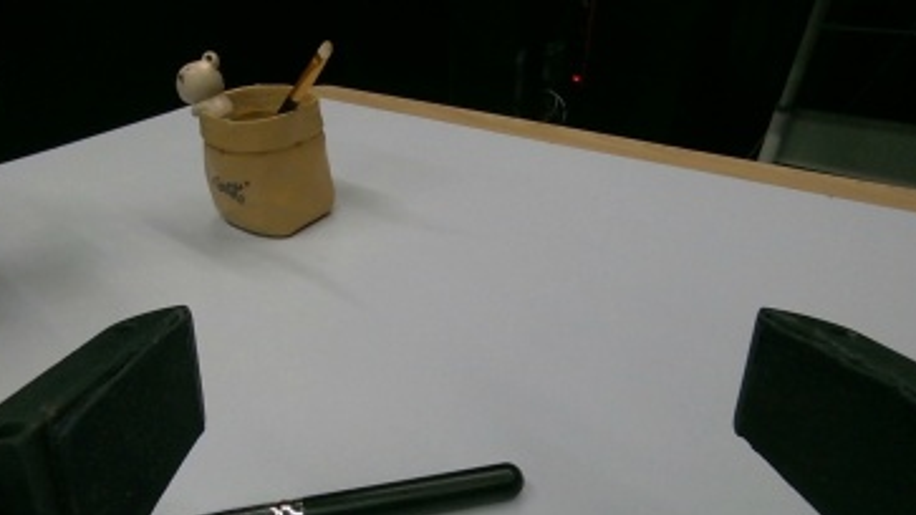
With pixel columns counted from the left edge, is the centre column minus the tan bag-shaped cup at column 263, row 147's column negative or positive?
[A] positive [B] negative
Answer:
A
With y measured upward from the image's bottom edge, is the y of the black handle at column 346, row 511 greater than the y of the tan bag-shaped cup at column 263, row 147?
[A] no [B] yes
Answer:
A
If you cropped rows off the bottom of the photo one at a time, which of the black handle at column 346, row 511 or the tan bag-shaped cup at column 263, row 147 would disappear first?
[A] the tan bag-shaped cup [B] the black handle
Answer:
B
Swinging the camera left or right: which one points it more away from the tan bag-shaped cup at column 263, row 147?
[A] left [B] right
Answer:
B
